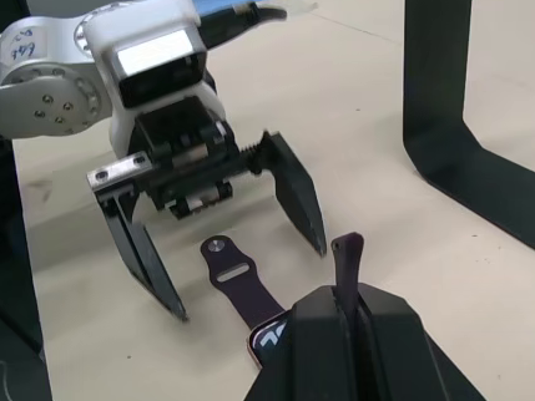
<question>Not the length, the width: how wide is the thin dark purple strap @ 255,303? Tell me briefly.</question>
<answer>0.9 inches or so.</answer>
